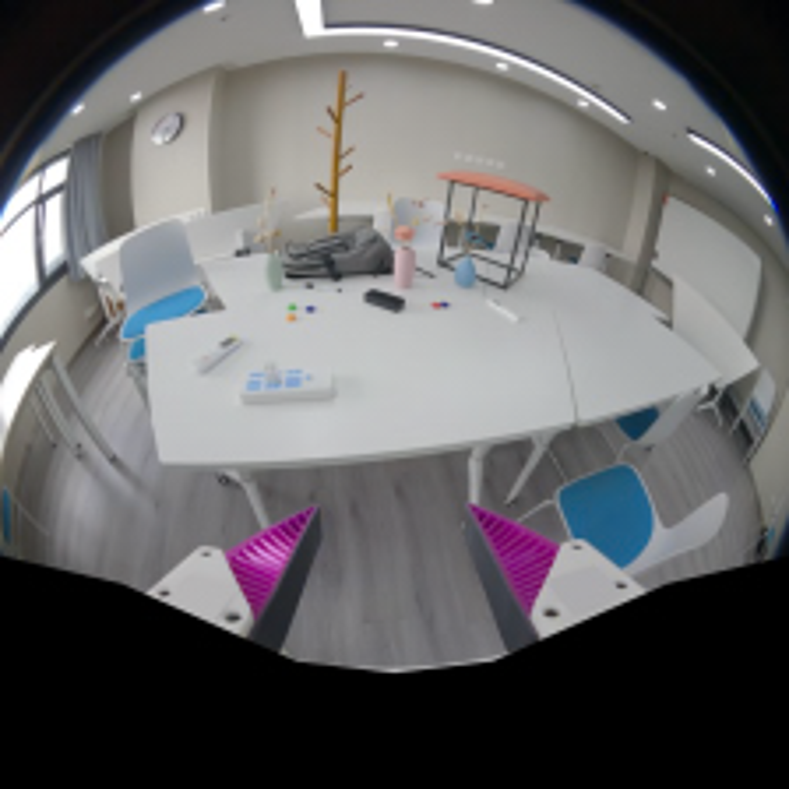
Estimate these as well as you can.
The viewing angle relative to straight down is 46 deg.
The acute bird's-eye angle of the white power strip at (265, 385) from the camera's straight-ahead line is 79 deg.
